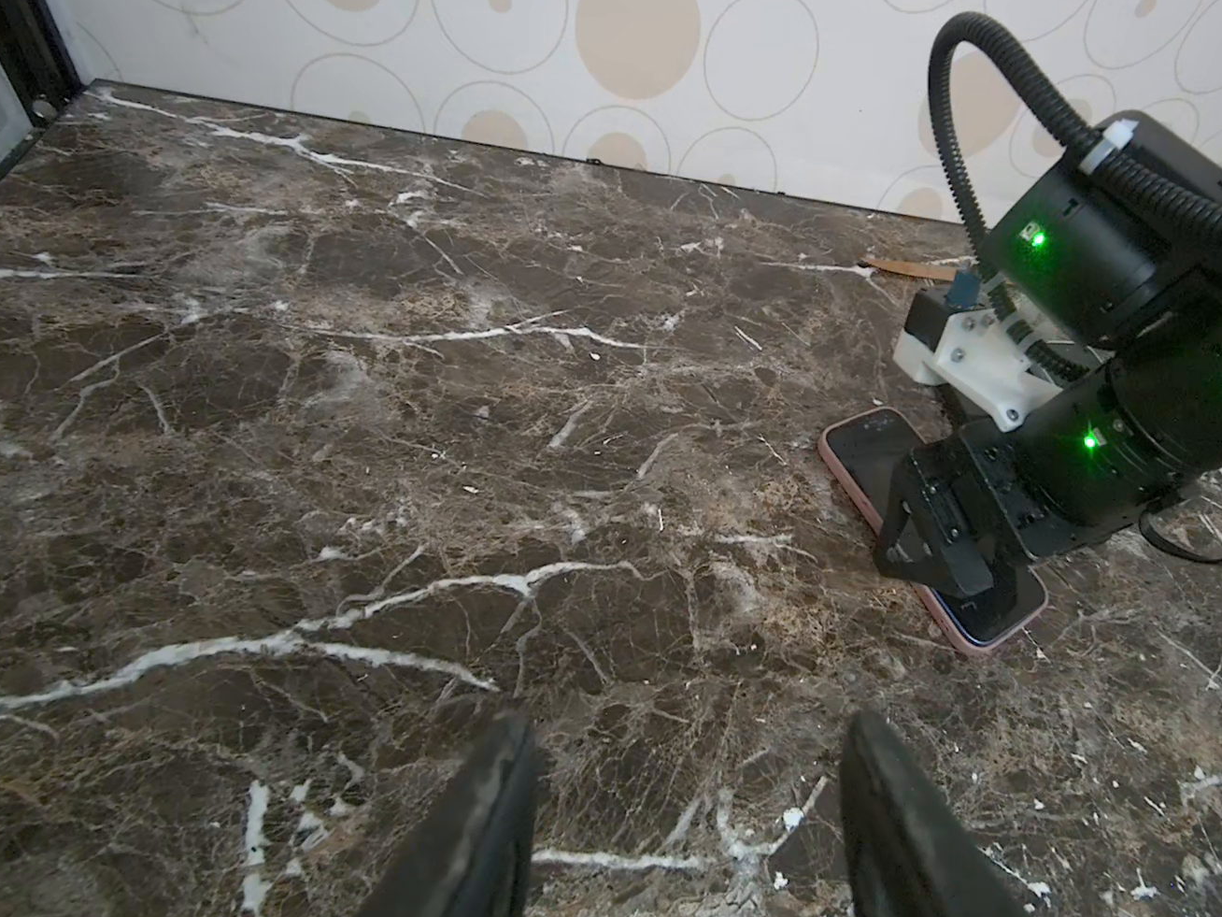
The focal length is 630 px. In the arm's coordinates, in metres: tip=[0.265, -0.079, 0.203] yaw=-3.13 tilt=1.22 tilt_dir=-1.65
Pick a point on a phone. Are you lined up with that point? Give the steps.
Phone: pixel (871, 438)
Spot straight below the gripper: (550, 916)
Gap right in the picture ~ 0.181 m
Gap up in the picture ~ 0.239 m
Picture right, in the arm's axes = (cos(yaw), sin(yaw)) = (cos(-3.13), sin(-3.13)) = (-1.000, -0.012)
Picture up, in the arm's axes = (-sin(yaw), cos(yaw)) = (0.012, -1.000)
Move = gap right * picture right + gap up * picture up = 0.181 * (-1.000, -0.012) + 0.239 * (0.012, -1.000) = (-0.178, -0.241) m
New position = tip + move = (0.265, -0.079) + (-0.178, -0.241) = (0.087, -0.320) m
Length of the move = sqrt((-0.178)**2 + (-0.241)**2) = 0.300 m
Lined up (within 0.02 m)? 0.300 >= 0.02, so no
